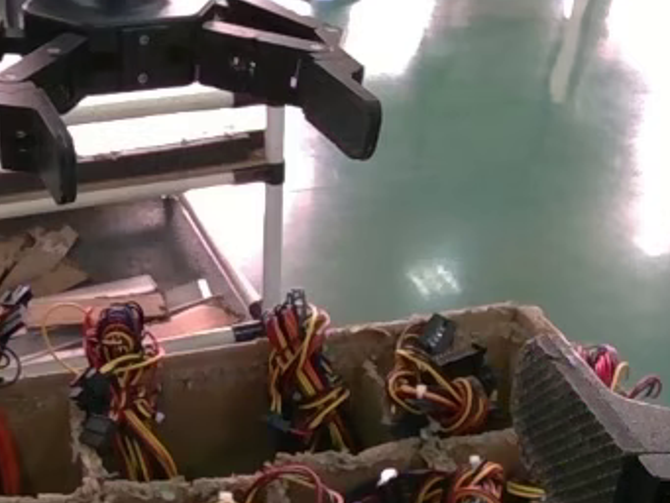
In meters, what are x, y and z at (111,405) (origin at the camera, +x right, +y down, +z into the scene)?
(-0.122, 0.084, 0.450)

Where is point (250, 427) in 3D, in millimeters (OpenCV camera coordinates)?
(-53, 108, 521)

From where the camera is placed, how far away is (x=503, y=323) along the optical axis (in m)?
0.569

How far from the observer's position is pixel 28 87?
30.3 centimetres

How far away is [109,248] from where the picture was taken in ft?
5.325

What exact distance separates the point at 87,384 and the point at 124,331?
1.42 inches

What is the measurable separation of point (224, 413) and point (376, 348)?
10.1cm

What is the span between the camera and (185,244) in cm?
166.5

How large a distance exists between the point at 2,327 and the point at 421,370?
23.6 cm

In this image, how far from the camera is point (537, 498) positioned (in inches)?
17.01

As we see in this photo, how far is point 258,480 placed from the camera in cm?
43.6

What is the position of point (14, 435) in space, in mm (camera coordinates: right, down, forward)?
(-186, 107, 470)

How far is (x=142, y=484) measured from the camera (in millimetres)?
427

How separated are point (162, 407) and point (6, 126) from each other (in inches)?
9.49

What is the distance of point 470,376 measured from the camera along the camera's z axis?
20.24 inches

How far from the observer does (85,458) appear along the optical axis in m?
0.438

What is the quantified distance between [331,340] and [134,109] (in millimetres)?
598
